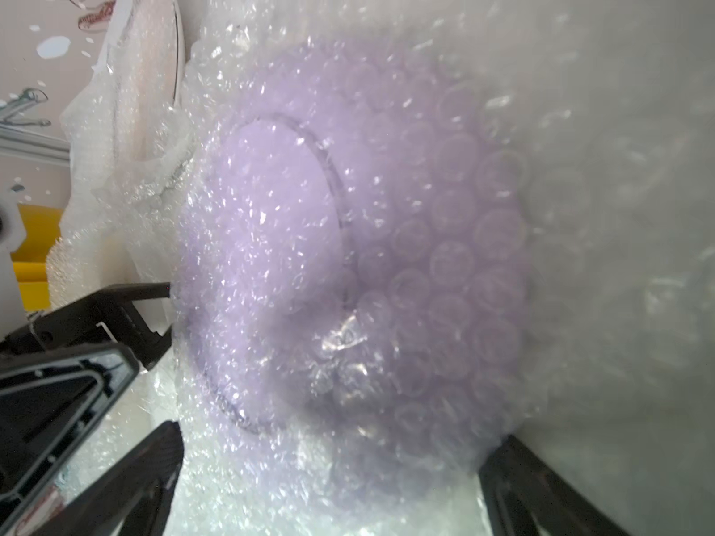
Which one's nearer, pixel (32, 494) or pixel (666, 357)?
pixel (666, 357)
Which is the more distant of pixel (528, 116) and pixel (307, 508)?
pixel (307, 508)
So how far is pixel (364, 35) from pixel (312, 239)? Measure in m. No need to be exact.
0.07
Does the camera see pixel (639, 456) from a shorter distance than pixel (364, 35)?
yes
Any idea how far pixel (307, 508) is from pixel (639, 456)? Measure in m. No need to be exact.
0.10
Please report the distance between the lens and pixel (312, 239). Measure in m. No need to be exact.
0.10
